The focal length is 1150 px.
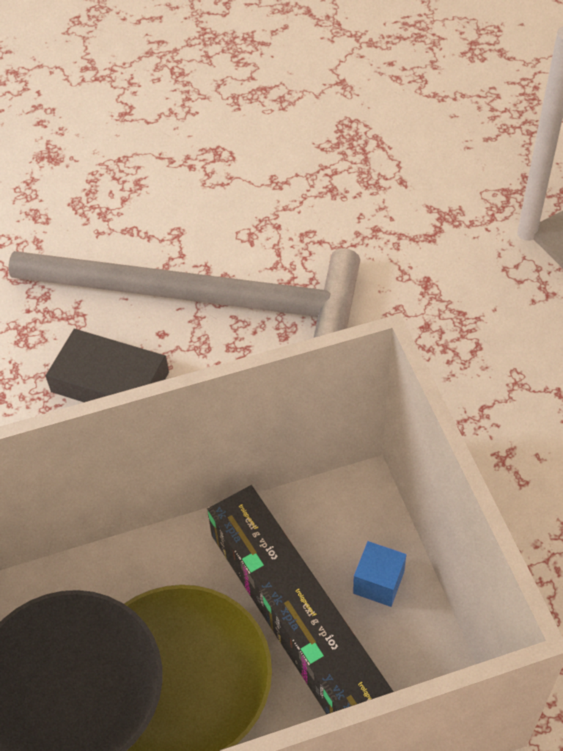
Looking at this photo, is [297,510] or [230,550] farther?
[297,510]

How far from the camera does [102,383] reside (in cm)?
95.2

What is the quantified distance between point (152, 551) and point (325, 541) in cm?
13.3

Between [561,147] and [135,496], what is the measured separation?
0.565 metres

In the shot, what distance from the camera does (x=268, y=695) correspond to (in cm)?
81.8

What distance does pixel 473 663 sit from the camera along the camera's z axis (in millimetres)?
828

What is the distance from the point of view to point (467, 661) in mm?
828

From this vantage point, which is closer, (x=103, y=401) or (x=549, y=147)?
(x=103, y=401)

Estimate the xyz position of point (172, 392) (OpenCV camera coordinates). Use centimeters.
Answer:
(-7.3, 1.1, 77.2)

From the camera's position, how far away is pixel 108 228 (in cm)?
108.8

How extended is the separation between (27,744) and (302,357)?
31.3cm

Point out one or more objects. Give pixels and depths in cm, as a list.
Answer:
- block (379, 573): 83.7 cm

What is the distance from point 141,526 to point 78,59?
0.574 metres

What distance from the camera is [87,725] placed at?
2.536 ft

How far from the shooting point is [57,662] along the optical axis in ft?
2.612

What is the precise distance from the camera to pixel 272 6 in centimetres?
127.3

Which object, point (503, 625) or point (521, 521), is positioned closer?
point (503, 625)

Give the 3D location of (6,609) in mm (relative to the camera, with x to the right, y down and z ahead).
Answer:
(-205, 175, 863)
